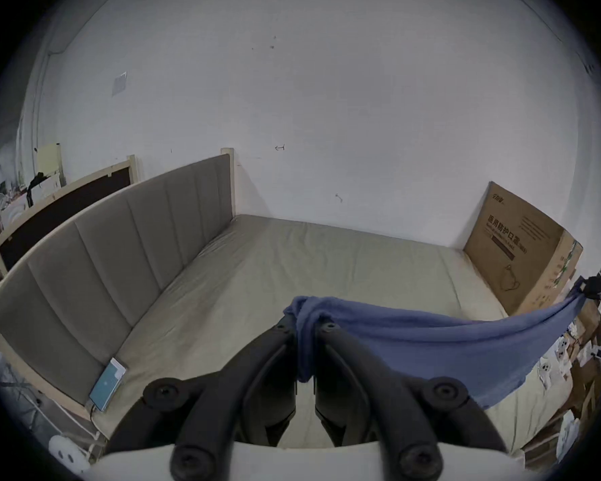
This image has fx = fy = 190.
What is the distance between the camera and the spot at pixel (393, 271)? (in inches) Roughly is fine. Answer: That's 29 inches.
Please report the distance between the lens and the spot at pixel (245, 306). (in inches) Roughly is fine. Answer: I'd say 21 inches.
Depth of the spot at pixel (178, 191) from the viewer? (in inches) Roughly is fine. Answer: About 22 inches from the camera.
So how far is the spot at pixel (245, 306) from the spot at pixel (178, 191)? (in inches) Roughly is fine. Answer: My estimate is 18 inches.
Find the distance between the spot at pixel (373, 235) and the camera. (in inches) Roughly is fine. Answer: 39 inches, roughly.
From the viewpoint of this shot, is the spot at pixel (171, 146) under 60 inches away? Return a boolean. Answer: true
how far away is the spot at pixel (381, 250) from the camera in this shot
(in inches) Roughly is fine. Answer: Close to 35 inches.
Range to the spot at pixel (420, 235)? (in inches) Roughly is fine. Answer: Depth: 39 inches.
